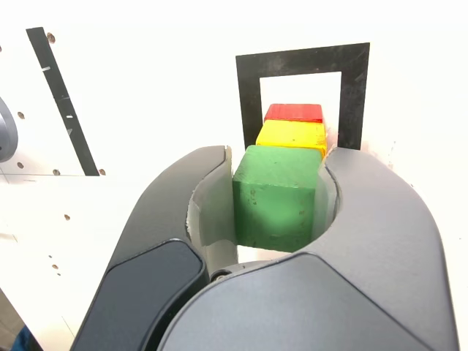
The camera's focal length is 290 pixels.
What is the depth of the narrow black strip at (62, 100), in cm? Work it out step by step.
True size: about 14.8 cm
Opposite edges: (33, 28), (92, 174)
Size in pixels = sqrt((92 - 33)^2 + (174 - 28)^2) = 157 px
Distance = focal length * true size / size in pixels = 290 * 14.8 / 157 = 27.3 cm
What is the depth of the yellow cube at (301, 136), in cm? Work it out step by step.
True size: about 4.0 cm
Opposite edges: (262, 128), (325, 141)
Size in pixels = sqrt((325 - 262)^2 + (141 - 128)^2) = 64 px
Distance = focal length * true size / size in pixels = 290 * 4.0 / 64 = 18.1 cm
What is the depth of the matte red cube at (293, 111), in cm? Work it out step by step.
True size: about 3.9 cm
Opposite edges: (268, 111), (322, 113)
Size in pixels = sqrt((322 - 268)^2 + (113 - 111)^2) = 54 px
Distance = focal length * true size / size in pixels = 290 * 3.9 / 54 = 20.9 cm
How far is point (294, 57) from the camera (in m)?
0.21
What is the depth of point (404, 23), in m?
0.19
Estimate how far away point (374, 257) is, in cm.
6.1
